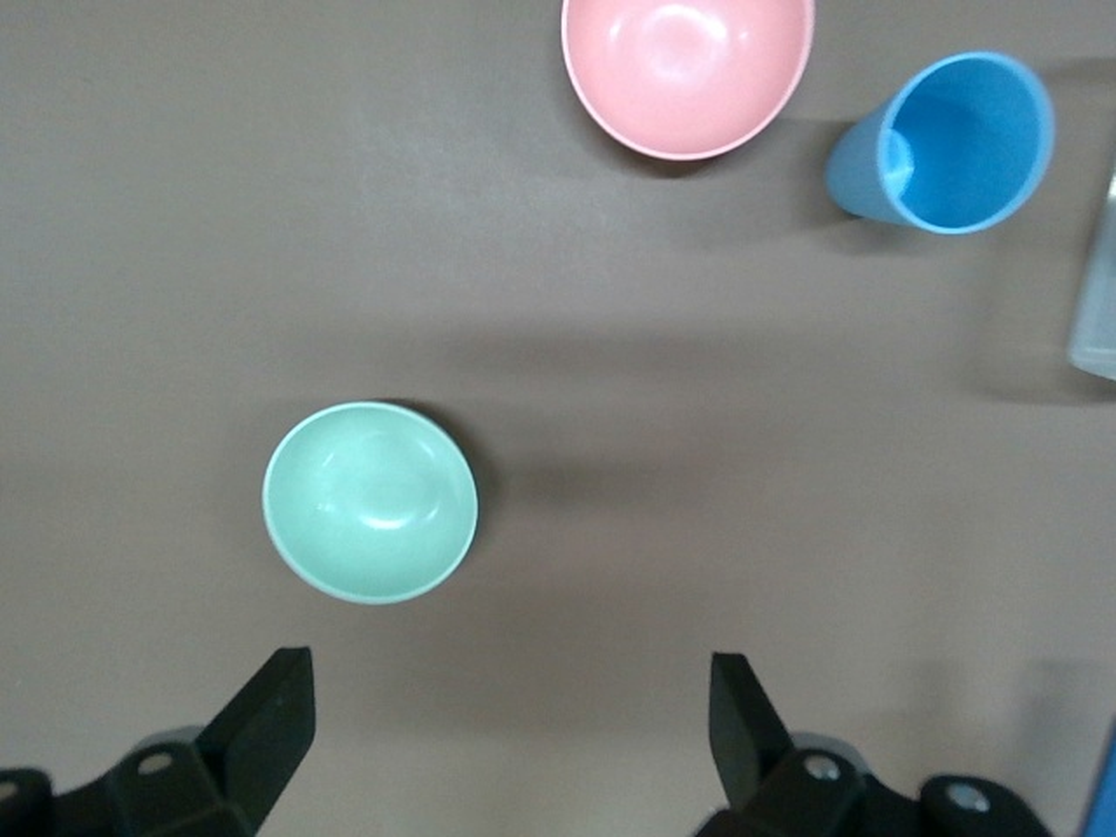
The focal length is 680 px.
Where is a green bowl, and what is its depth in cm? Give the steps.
Position in the image: (370, 489)
Endpoints: (264, 502), (476, 502)
Apparent size = 476 − 264 = 212 px
True size ≈ 13.5 cm
Depth = focal length × true size / apparent size = 680 × 13.5 / 212 = 43.3 cm
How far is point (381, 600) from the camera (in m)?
0.441
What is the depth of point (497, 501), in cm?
48.2
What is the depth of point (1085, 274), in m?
0.444
